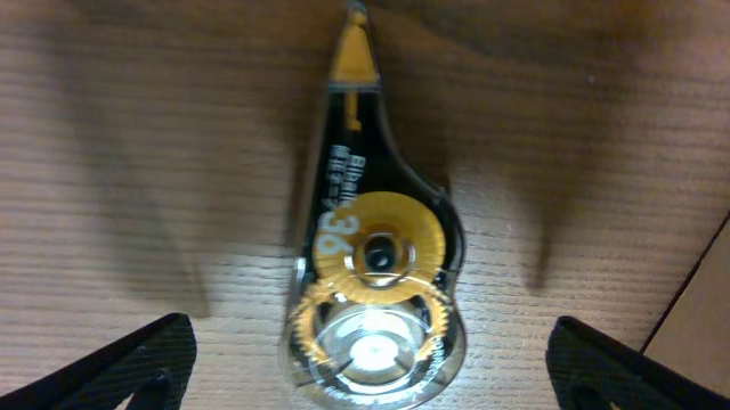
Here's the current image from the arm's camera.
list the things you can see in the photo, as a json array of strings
["black, yellow and clear correction tape dispenser", "brown wood-grain surface", "two black gripper fingers", "plain tan object at the right edge"]
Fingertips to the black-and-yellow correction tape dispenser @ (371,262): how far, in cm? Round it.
3 cm
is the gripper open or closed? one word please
open
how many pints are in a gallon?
8 pints
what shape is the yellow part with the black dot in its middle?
round, like a gear wheel
